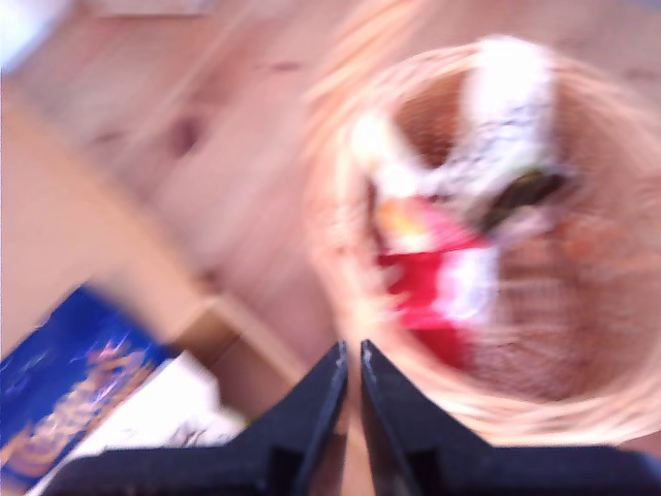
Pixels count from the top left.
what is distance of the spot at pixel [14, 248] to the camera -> 28.0 centimeters
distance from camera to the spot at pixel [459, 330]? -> 23.0 centimeters
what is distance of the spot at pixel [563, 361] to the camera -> 28.1 centimeters
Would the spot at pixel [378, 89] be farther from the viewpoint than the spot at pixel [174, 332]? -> yes
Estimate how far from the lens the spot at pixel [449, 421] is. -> 8.7 centimeters
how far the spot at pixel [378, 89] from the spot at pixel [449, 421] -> 24.8 centimeters
